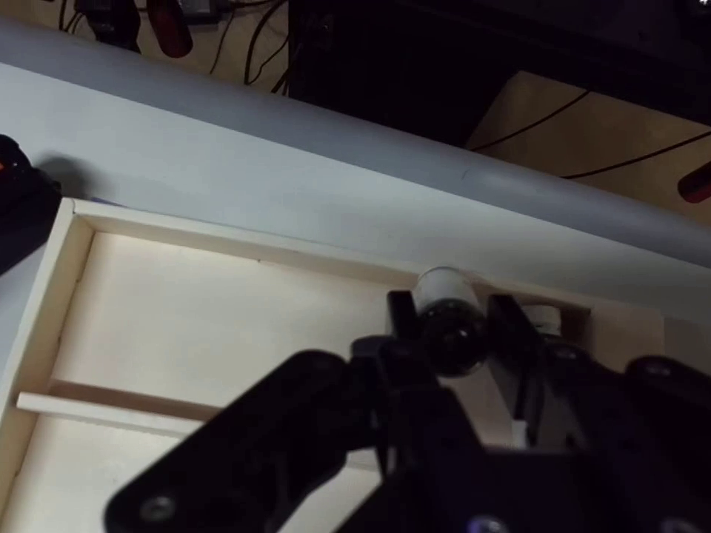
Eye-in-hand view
[INFO] depth at pixel [259, 363]: 26cm
[INFO] pixel [578, 322] camera range: 27cm
[INFO] pixel [517, 465] camera depth: 9cm
[INFO] pixel [221, 271]/pixel [456, 448] closer to camera: Pixel [456, 448]
[INFO] farther from lens, pixel [167, 373] or pixel [567, 263]: Pixel [567, 263]
[INFO] range pixel [167, 373] to pixel [456, 448]: 20cm
